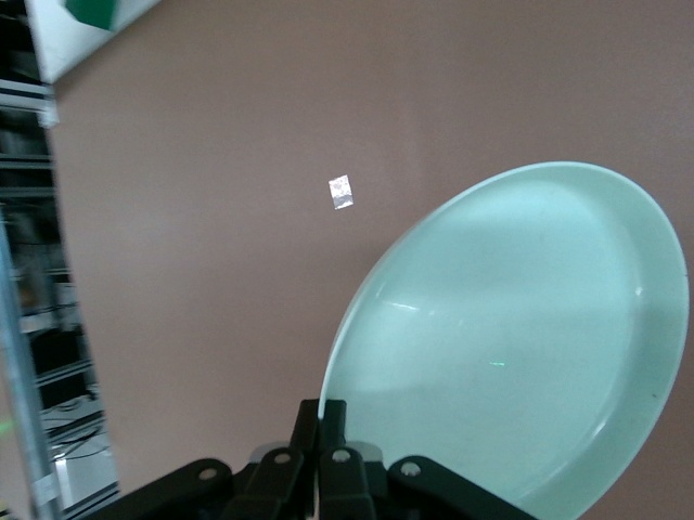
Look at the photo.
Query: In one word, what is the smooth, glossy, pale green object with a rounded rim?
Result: Plate
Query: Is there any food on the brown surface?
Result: No, there is none.
Query: From the viewpoint of this shot, is the spot at (431,151) under 20 centimeters away?
Result: No
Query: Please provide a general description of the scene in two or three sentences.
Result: A black robotic gripper at the bottom of the view holds a pale green plate by its rim above a plain brown surface. A small, shiny silver-white piece lies on the surface. Along the left side, beyond the edge of the surface, metal framing and dark equipment are visible, and part of a white item with a green patch appears in the upper left corner.
Query: When you look at this photo, can you tell me which of the two, the green plate at (510,337) or the spot at (294,239), is positioned farther away from the camera that took it? Answer in a sentence.
Result: The spot at (294,239) sits farther back.
Query: please estimate depth for the small white tag at (342,192)
Tell me briefly.
Result: Estimated at 41.7 centimeters.
